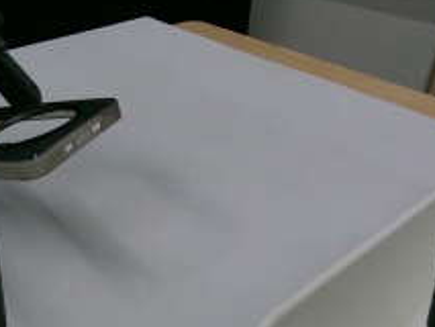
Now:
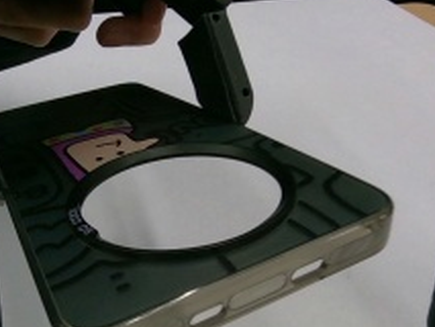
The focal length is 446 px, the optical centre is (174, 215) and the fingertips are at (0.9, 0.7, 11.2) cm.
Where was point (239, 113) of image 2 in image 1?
[36, 98]
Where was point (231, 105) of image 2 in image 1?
[30, 95]
